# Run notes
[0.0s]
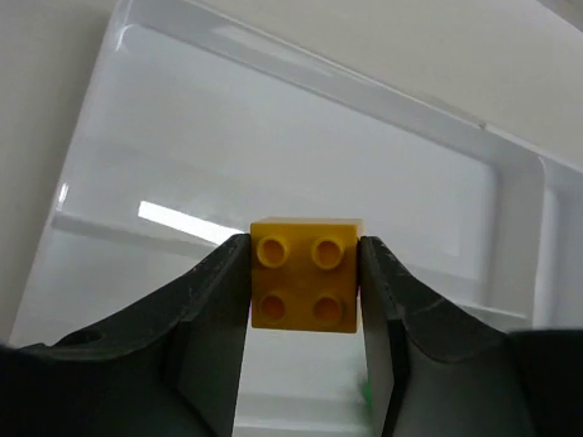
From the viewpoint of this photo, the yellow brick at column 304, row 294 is 0.14 m away.
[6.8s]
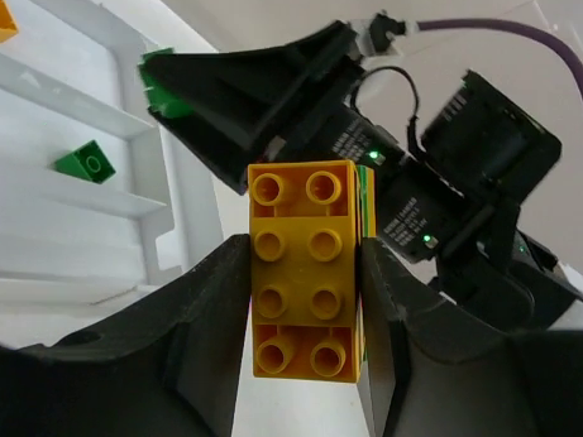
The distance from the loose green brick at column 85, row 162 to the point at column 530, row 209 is 0.68 m.
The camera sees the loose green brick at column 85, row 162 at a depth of 0.39 m.
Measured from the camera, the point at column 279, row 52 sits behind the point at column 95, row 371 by 0.24 m.
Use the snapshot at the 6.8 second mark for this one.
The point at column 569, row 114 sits 0.78 m from the camera.
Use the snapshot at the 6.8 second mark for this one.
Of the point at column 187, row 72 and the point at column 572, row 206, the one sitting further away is the point at column 572, row 206.
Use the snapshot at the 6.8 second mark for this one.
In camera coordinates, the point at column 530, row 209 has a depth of 0.79 m.
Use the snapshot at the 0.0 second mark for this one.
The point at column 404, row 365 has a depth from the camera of 0.07 m.
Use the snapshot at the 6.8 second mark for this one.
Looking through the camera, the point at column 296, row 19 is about 0.78 m away.
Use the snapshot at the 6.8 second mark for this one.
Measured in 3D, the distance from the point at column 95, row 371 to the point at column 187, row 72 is 0.26 m.
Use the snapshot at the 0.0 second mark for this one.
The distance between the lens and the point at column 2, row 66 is 0.21 m.
